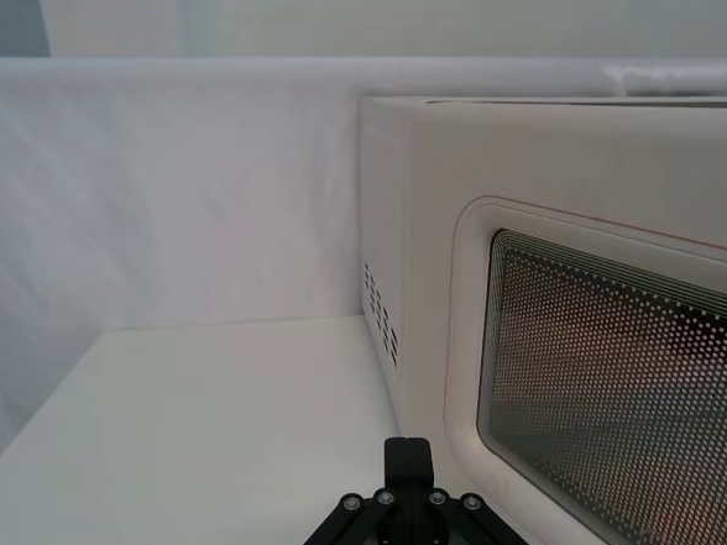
the point at column 510, row 355 vs the point at column 617, row 480 nearer camera: The point at column 617, row 480
depth at the point at column 717, row 494: 6.5in
larger camera distance the point at column 631, row 403 or the point at column 59, row 9: The point at column 59, row 9
shallower of the point at column 132, row 384 and the point at column 573, row 10: The point at column 132, row 384
real distance the point at column 631, row 403 to the point at column 573, row 10: 24.4in
